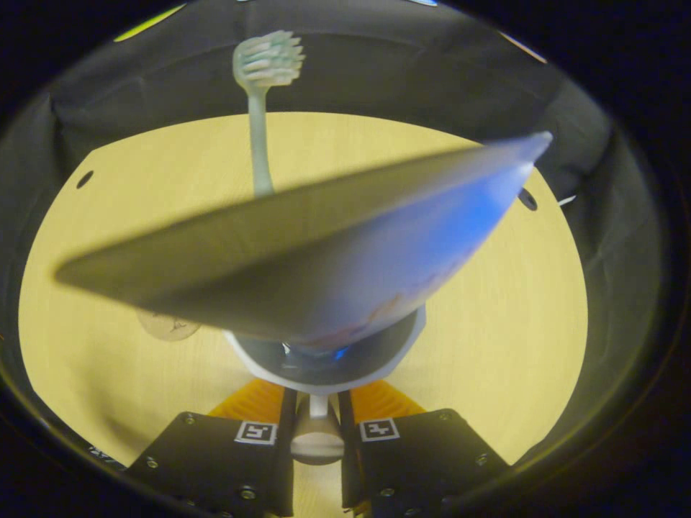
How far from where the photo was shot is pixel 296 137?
270mm

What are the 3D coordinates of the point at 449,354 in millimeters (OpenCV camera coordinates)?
(96, 94, 177)

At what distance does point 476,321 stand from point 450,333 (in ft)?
0.11

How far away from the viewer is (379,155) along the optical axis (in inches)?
10.48

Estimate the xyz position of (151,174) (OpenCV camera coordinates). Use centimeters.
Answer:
(-27.2, -14.5, 22.4)

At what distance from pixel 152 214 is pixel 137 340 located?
0.17 metres

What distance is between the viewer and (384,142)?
0.921ft

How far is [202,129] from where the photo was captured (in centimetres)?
27.3

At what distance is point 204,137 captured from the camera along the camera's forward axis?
0.26 metres

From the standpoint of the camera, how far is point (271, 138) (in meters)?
0.27

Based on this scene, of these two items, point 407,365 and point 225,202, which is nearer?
point 407,365

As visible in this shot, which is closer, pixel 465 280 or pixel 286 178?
pixel 465 280

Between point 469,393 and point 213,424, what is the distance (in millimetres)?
215

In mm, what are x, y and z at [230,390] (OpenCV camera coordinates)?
(-90, 123, 144)

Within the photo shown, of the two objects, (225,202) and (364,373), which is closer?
(364,373)

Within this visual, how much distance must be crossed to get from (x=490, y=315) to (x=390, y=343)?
17.1 centimetres

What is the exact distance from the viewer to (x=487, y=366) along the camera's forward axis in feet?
0.57

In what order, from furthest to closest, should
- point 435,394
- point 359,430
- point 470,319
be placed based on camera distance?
point 470,319, point 435,394, point 359,430

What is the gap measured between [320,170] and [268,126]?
0.468ft

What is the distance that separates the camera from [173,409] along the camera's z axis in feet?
0.40

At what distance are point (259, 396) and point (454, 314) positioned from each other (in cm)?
17.6

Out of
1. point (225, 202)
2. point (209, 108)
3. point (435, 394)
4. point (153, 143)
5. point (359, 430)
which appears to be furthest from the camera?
point (209, 108)

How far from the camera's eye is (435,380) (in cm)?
16.6
